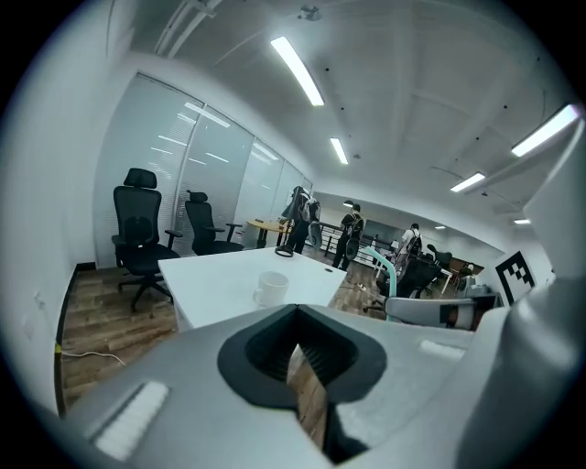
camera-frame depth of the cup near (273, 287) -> 0.38 meters.
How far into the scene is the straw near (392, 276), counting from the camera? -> 0.16 meters.
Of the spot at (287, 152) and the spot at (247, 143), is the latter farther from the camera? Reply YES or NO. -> NO.
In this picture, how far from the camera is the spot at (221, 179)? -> 1.99 meters.
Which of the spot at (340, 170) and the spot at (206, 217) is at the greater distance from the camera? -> The spot at (340, 170).
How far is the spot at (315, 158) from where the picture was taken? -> 4.24 meters.
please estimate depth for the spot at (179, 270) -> 0.43 meters.
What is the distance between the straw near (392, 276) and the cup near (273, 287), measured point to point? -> 0.31 meters.
